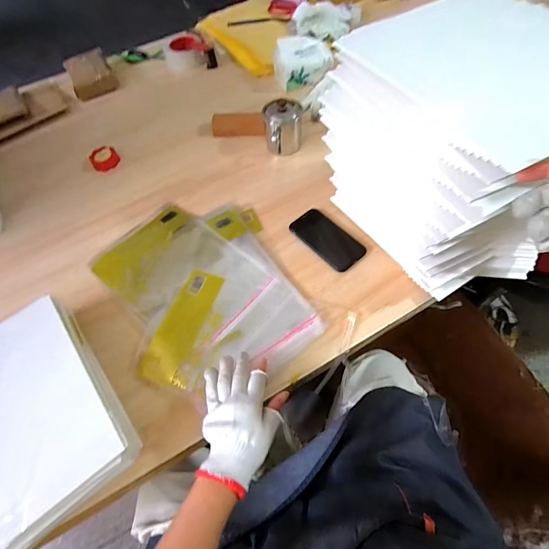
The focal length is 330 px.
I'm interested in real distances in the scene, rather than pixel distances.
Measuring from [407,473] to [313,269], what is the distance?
1.154 feet

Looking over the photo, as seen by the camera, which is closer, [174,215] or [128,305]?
[128,305]

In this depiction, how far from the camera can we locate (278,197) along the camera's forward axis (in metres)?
0.72

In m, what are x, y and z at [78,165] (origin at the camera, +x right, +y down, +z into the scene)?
(-0.463, -0.258, 0.779)

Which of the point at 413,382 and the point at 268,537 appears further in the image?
the point at 413,382

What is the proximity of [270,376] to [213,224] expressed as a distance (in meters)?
0.33

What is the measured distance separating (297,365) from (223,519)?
0.23m

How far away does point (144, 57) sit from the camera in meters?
1.02

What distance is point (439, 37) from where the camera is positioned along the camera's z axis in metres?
0.51

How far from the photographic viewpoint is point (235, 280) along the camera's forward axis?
617 mm

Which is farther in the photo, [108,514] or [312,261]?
[108,514]

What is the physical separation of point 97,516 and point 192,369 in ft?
3.01

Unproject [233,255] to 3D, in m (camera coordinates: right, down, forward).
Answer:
(-0.079, -0.038, 0.644)

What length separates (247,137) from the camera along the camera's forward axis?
0.81m

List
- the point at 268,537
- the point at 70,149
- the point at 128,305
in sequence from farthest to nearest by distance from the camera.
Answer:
1. the point at 70,149
2. the point at 128,305
3. the point at 268,537

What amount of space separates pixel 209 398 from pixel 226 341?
11.6 centimetres

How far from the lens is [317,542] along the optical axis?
1.281 feet

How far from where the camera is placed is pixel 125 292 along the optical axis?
61.9cm

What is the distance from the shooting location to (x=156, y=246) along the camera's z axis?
65.6 cm

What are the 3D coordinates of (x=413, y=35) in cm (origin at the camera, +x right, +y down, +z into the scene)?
(21.3, -36.6, 50.5)

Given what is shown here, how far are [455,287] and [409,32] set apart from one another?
40.7cm

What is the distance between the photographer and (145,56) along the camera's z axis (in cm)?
102.8

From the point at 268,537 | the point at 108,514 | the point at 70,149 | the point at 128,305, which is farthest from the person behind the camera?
the point at 108,514
